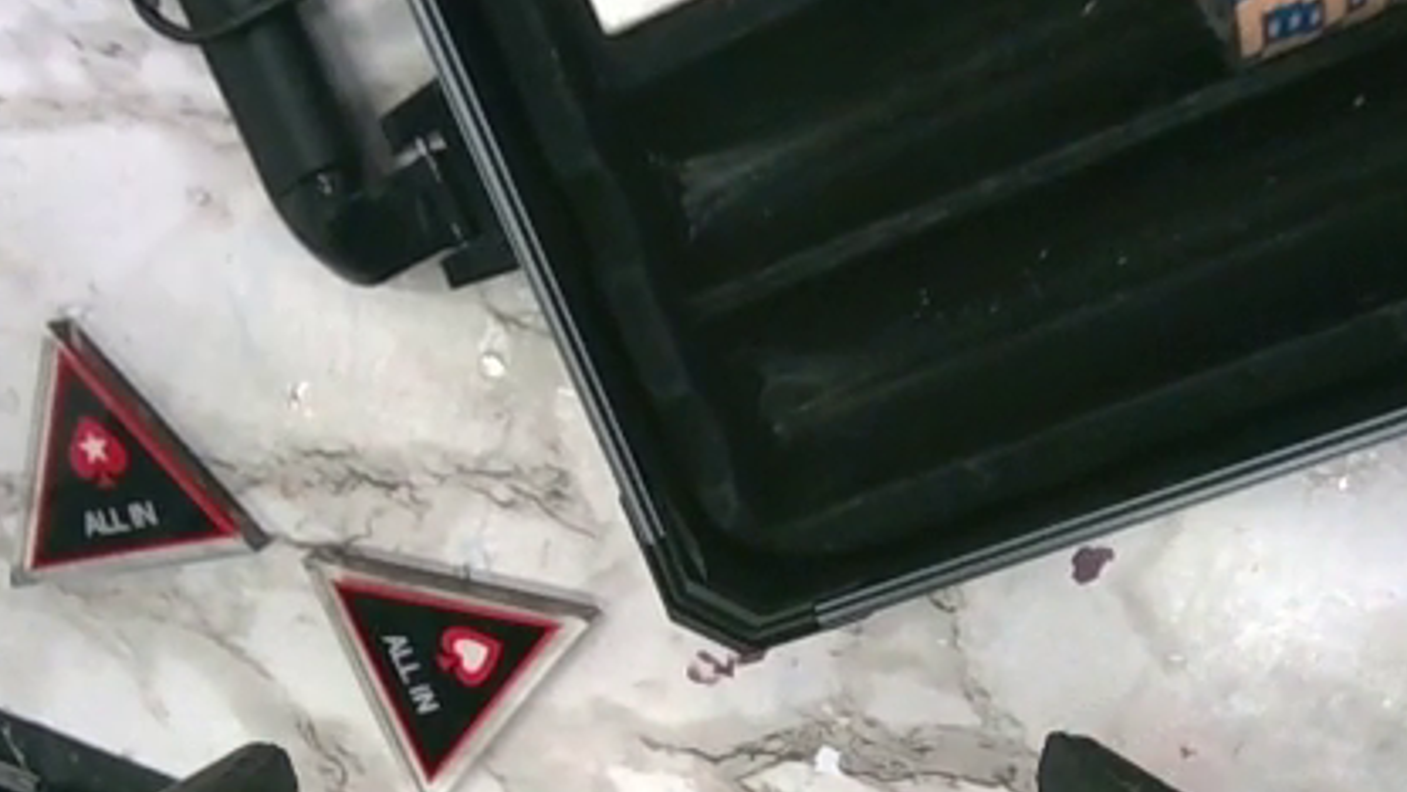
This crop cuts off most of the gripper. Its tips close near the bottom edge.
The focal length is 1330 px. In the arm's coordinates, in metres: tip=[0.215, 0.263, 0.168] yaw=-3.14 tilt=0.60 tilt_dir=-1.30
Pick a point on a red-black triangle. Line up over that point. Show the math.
Red-black triangle: pixel (448, 654)
Going straight down, the gripper lands at: (798, 526)
Offset right in the image ~ -0.089 m
Offset up in the image ~ -0.042 m
Image right, in the arm's axes = (cos(yaw), sin(yaw)) = (cos(-3.14), sin(-3.14)) = (-1.000, -0.002)
Image up, in the arm's axes = (-sin(yaw), cos(yaw)) = (0.002, -1.000)
Move = offset right * image right + offset up * image up = -0.089 * (-1.000, -0.002) + (-0.042) * (0.002, -1.000) = (0.089, 0.042) m
Target = tip + move = (0.215, 0.263) + (0.089, 0.042) = (0.304, 0.305) m
Length of the move = sqrt(0.089**2 + 0.042**2) = 0.098 m
Lined up to begin with (within 0.02 m)? 0.098 >= 0.02, so no
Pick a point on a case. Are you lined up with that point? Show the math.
Case: pixel (935, 265)
Going straight down, the gripper lands at: (798, 526)
Offset right in the image ~ 0.024 m
Offset up in the image ~ 0.049 m
Image right, in the arm's axes = (cos(yaw), sin(yaw)) = (cos(-3.14), sin(-3.14)) = (-1.000, -0.002)
Image up, in the arm's axes = (-sin(yaw), cos(yaw)) = (0.002, -1.000)
Move = offset right * image right + offset up * image up = 0.024 * (-1.000, -0.002) + 0.049 * (0.002, -1.000) = (-0.024, -0.049) m
Target = tip + move = (0.215, 0.263) + (-0.024, -0.049) = (0.191, 0.214) m
Length of the move = sqrt((-0.024)**2 + (-0.049)**2) = 0.055 m
Lined up (within 0.02 m)? 0.055 >= 0.02, so no
